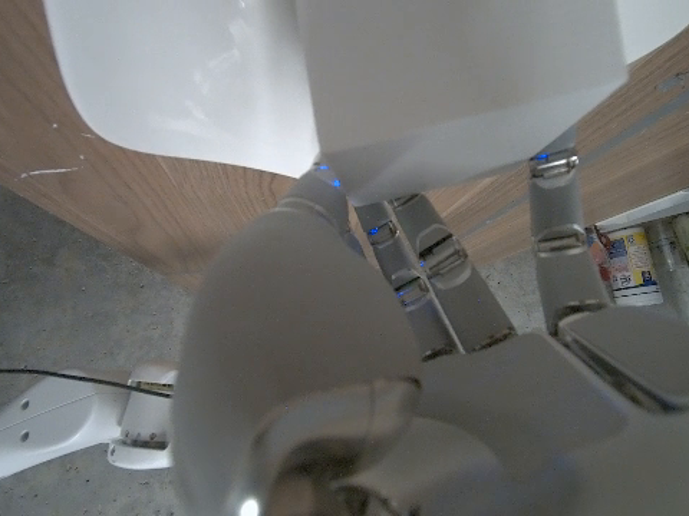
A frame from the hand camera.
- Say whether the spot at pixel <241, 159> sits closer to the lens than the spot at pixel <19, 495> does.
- Yep
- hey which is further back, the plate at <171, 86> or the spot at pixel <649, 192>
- The spot at pixel <649, 192>
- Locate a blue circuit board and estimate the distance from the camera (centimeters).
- Not in frame
